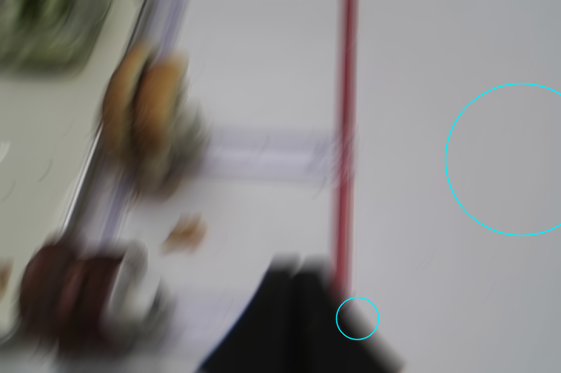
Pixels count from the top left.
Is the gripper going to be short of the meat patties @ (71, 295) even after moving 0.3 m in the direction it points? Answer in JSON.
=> {"estimate": false}
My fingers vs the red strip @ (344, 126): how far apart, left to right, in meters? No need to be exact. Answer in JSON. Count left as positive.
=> {"left_m": -0.04}
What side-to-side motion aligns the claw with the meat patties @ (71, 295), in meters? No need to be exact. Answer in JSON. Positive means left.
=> {"left_m": 0.11}
